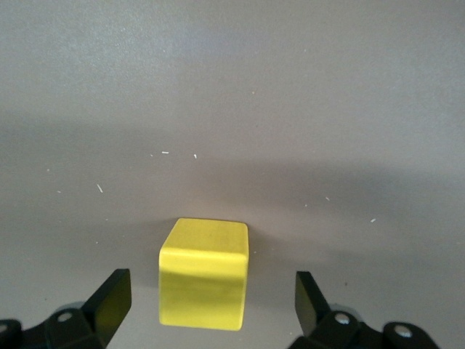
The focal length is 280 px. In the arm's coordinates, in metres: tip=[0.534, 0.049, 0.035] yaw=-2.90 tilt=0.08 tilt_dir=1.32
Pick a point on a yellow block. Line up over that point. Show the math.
Yellow block: at (204, 252)
Going straight down, the gripper lands at: (215, 278)
Offset right in the picture ≈ -0.005 m
Offset up in the picture ≈ 0.019 m
Picture right, in the arm's axes = (cos(yaw), sin(yaw)) = (cos(-2.90), sin(-2.90)) = (-0.971, -0.239)
Picture up, in the arm's axes = (-sin(yaw), cos(yaw)) = (0.239, -0.971)
Move = offset right * picture right + offset up * picture up = -0.005 * (-0.971, -0.239) + 0.019 * (0.239, -0.971) = (0.009, -0.017) m
New position = tip + move = (0.534, 0.049) + (0.009, -0.017) = (0.543, 0.032) m
Length of the move = sqrt(0.009^2 + (-0.017)^2) = 0.019 m
Lined up before the move (within 0.02 m)? 0.019 < 0.02, so yes
